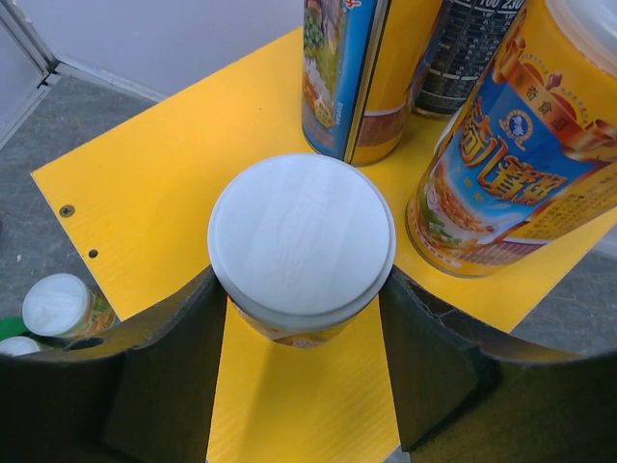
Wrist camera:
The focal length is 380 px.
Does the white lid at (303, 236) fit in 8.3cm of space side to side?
yes
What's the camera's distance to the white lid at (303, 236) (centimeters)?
12.4cm
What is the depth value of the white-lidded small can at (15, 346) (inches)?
17.3in
